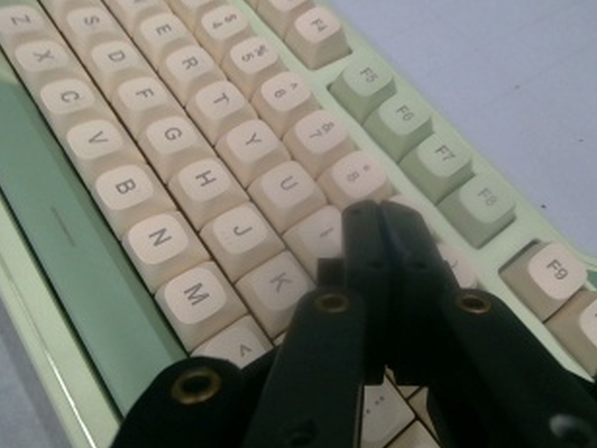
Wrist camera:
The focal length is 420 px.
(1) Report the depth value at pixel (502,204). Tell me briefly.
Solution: 12.0 centimeters.
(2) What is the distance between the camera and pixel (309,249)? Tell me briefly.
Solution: About 11.7 centimeters.
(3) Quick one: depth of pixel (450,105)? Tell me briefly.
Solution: 19.4 centimeters, roughly.
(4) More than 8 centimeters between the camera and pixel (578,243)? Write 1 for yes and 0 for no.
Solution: 1
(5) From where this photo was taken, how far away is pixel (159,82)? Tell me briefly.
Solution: Approximately 14.0 centimeters.
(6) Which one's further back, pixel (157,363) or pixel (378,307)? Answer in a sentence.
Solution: The farther one is pixel (157,363).
